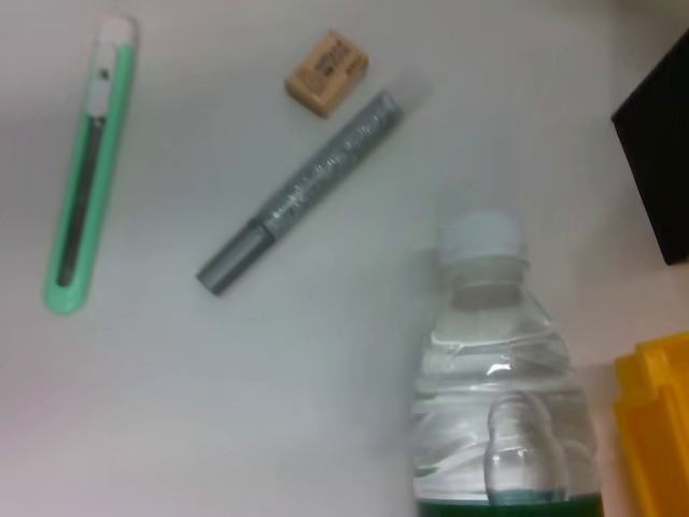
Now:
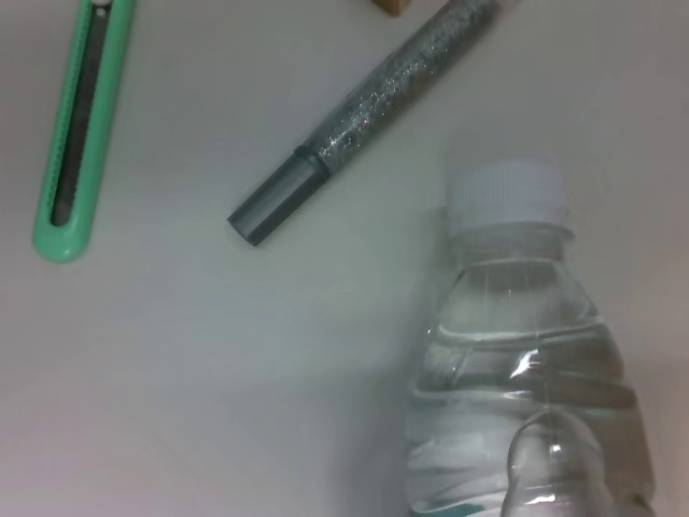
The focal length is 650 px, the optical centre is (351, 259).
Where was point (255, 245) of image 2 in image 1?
[218, 294]
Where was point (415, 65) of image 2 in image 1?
[337, 156]
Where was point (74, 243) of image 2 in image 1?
[76, 299]
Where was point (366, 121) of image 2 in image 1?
[301, 198]
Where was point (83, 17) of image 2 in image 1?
[83, 126]
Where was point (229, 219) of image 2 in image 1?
[197, 275]
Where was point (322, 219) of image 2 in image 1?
[270, 274]
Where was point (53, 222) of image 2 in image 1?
[59, 283]
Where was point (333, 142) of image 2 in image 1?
[276, 215]
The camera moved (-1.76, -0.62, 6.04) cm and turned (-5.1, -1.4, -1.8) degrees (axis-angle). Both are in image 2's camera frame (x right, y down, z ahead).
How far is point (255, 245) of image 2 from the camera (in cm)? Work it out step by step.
Match in image 1: (218, 294)
Lens distortion: small
Corrected for the turn = (218, 294) rotated by (5.1, 1.4, 1.8) degrees = (234, 232)
Shift in x = 234 - 255 = -21 px
Pixels from centre = 234 - 351 = -117 px
Depth = (focal length * move right - pixels from centre * move ahead) / shift = (650 * (-1.76) - (-117) * 6.04) / (-21) = (-1144 - (-706.68)) / (-21) = -437.32 / (-21) = 20.8 cm
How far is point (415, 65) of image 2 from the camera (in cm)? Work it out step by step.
Match in image 1: (337, 156)
Lens distortion: small
Corrected for the turn = (337, 156) rotated by (5.1, 1.4, 1.8) degrees = (357, 96)
Shift in x = 357 - 415 = -58 px
Pixels from centre = 357 - 351 = 6 px
Depth = (focal length * move right - pixels from centre * move ahead) / shift = (650 * (-1.76) - 6 * 6.04) / (-58) = (-1144 - 36.24) / (-58) = -1180.24 / (-58) = 20.3 cm
